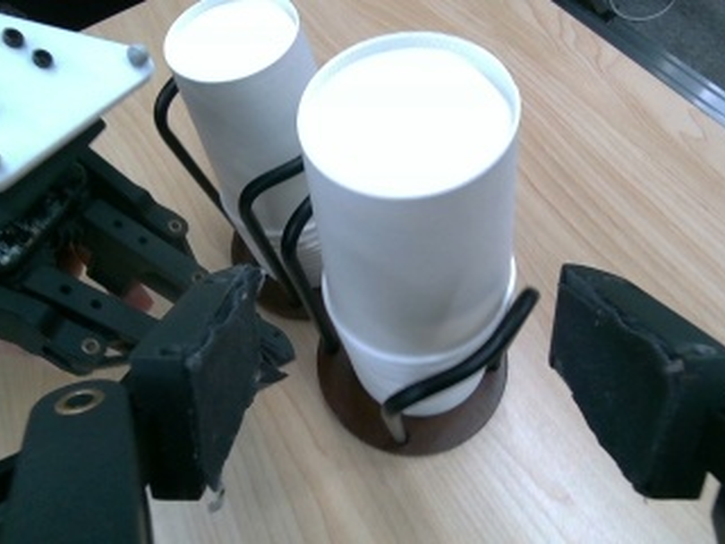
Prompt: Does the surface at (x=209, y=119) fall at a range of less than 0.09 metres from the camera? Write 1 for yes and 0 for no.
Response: 0

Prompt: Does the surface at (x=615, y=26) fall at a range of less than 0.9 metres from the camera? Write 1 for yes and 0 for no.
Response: 0

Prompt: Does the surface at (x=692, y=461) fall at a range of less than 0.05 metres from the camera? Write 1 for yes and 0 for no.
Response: 0

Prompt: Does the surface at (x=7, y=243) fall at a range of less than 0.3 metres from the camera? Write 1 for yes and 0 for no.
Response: 1

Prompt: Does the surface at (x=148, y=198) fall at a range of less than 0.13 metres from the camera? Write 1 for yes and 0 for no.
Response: 0

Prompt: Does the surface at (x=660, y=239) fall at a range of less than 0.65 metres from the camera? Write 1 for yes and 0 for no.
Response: 1

